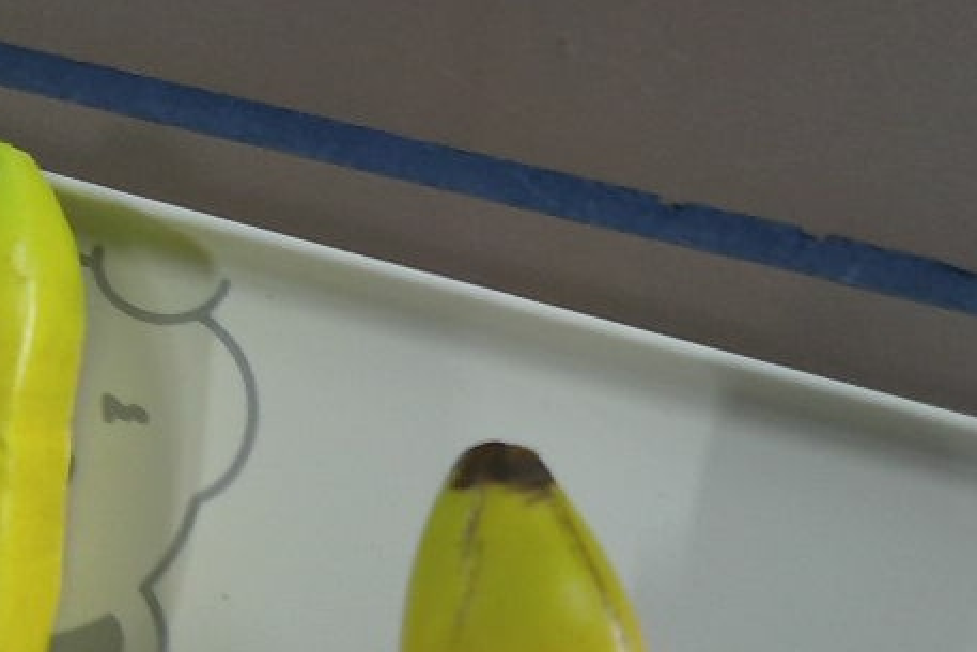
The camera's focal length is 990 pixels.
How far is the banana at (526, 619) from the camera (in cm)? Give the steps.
Actual size ≈ 3.1 cm
Edge pixels: (405, 619), (636, 619)
Apparent size = 636 − 405 = 231 px
Depth = focal length × actual size / apparent size = 990 × 3.1 / 231 = 13.3 cm
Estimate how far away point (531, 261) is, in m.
0.216
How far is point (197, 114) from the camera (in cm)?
22.3
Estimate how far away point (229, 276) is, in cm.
21.6
